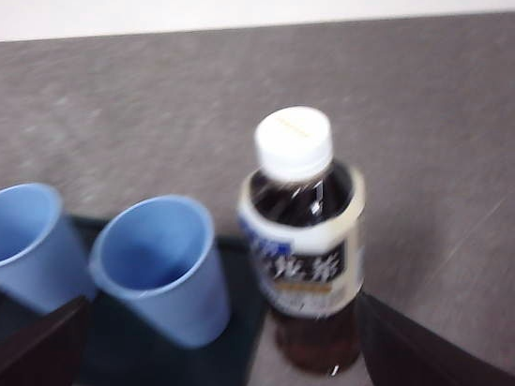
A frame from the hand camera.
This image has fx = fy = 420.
How far off is the cups seen at x=159, y=263 from whoever took this picture?
(A) 20.9 cm
(B) 56.1 cm
(C) 34.2 cm
(D) 91.8 cm
C
Before I pick it up, is the dark bottle seen at x=303, y=246 wider than 10 cm?
(A) Yes
(B) No
B
How wide do my fingers need to spread to hold the cups seen at x=159, y=263?
(A) 11.0 cm
(B) 5.2 cm
A
What's the straight distance from the cups seen at x=159, y=263 over to the dark bottle seen at x=303, y=246?
(A) 17.9 cm
(B) 54.7 cm
(C) 31.2 cm
A
depth of the dark bottle seen at x=303, y=246
(A) 10.5 cm
(B) 34.1 cm
(C) 5.8 cm
(D) 18.9 cm
D
